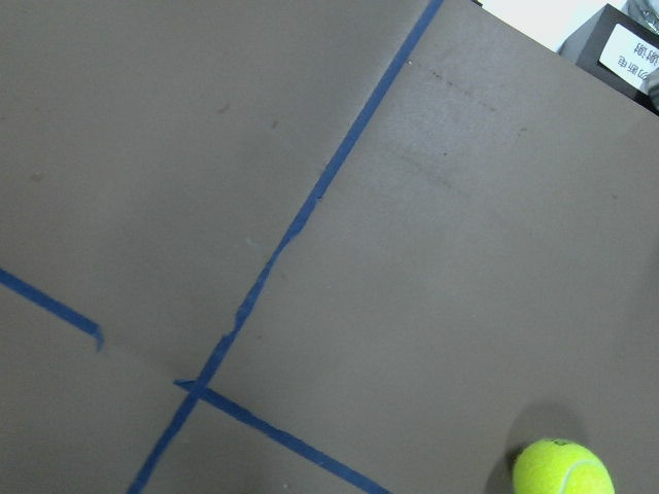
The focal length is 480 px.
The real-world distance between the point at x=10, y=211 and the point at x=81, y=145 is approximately 2.9in.
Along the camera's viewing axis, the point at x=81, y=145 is 14.9in out.
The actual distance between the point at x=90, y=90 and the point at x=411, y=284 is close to 12.0in.
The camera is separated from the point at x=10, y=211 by 14.5in.
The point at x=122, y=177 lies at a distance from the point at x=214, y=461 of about 9.2in.
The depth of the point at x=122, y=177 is 14.9in.
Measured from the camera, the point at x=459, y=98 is 16.3in away.
